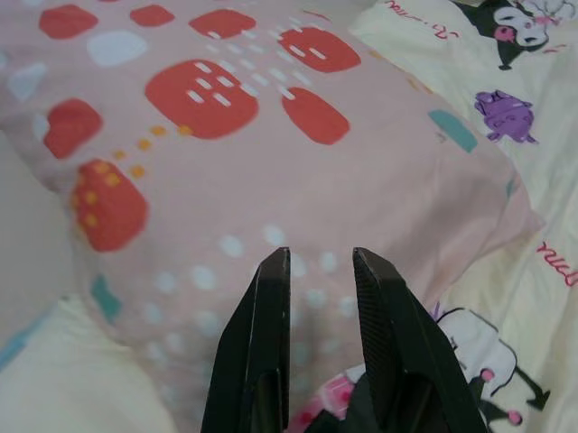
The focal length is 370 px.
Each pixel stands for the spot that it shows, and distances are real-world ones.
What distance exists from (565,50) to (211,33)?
629 mm

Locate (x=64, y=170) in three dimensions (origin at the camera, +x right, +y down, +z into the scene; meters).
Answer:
(-0.166, -0.031, 0.270)

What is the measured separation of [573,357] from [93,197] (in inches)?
16.24

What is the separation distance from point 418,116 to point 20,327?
15.42 inches

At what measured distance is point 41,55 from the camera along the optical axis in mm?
330

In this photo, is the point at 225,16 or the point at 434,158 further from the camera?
the point at 225,16

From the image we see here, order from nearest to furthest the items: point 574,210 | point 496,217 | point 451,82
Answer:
point 496,217 → point 574,210 → point 451,82

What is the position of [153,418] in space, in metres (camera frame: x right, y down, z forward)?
(-0.090, 0.137, 0.243)

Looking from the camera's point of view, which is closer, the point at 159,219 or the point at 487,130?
the point at 159,219

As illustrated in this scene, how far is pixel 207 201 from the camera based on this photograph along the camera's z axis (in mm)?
228

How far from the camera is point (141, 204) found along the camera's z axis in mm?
232

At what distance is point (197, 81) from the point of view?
0.284 metres

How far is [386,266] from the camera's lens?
98 mm

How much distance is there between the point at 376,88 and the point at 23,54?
1.067 ft

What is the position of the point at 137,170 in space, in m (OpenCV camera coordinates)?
(-0.100, -0.028, 0.241)

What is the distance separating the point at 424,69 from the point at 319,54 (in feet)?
1.032

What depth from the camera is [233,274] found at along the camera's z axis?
0.695ft

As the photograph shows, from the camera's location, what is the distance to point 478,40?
62.8 centimetres

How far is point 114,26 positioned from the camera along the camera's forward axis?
337 mm

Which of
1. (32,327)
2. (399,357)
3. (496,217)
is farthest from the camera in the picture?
(496,217)

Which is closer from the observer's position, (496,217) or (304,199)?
(304,199)

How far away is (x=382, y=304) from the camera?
0.085m

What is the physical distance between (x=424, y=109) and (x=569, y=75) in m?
0.448
